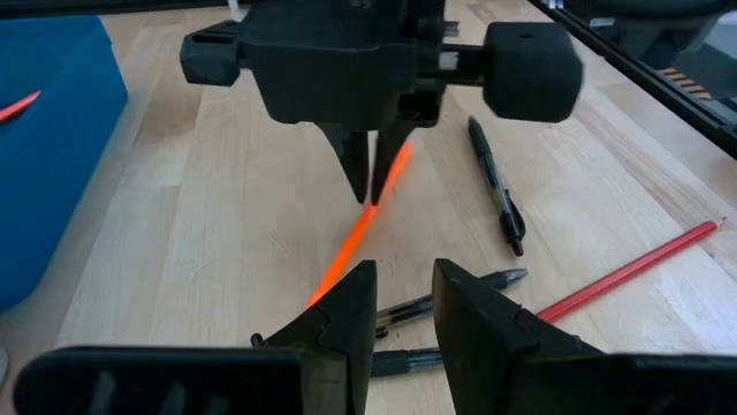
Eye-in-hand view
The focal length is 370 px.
| the spot at pixel (469, 77) camera depth | 17.2 centimeters |
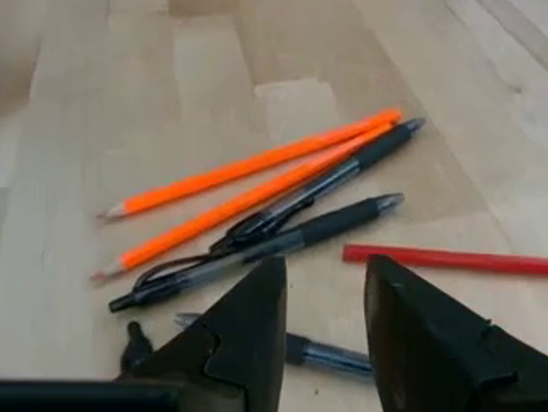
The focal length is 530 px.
| the spot at pixel (104, 155) camera depth | 28.9 centimeters |
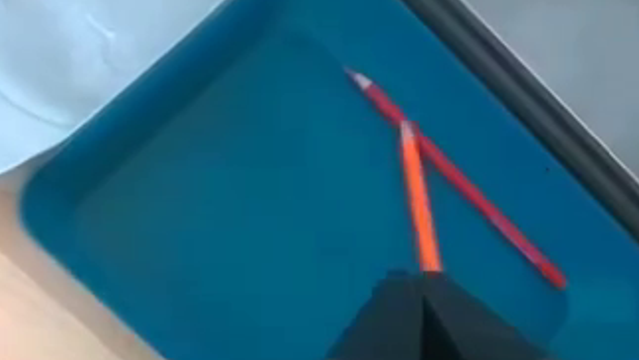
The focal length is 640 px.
| the spot at pixel (355, 127) camera depth | 35.3 centimeters |
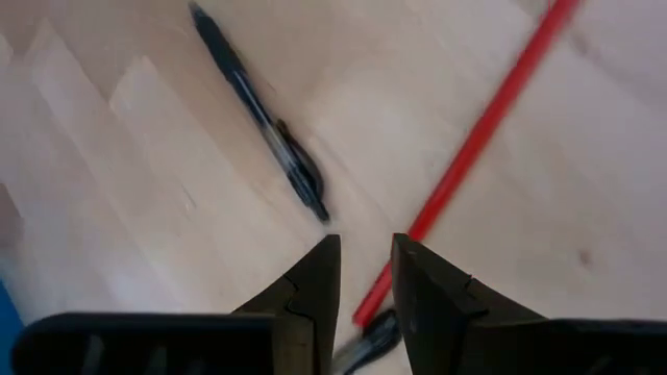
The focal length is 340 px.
| the spot at pixel (36, 227) camera depth | 26.8 centimeters |
